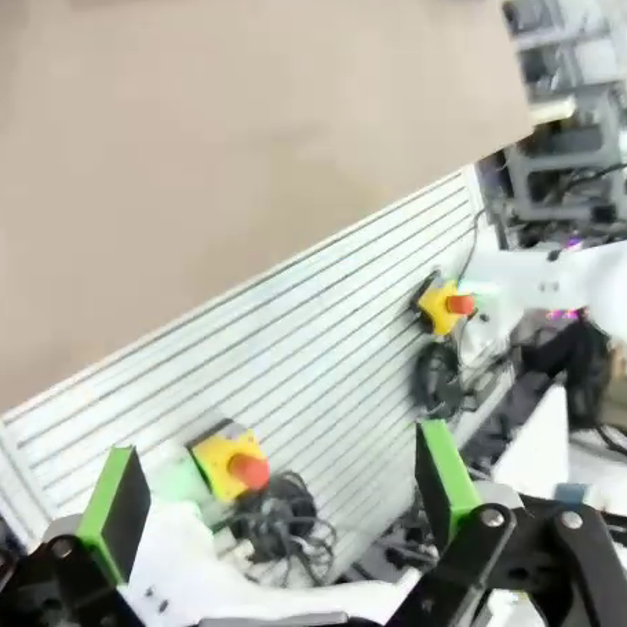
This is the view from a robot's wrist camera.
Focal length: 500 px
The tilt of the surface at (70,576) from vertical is 19°.
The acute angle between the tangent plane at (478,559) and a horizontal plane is 83°.
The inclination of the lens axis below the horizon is 47°.
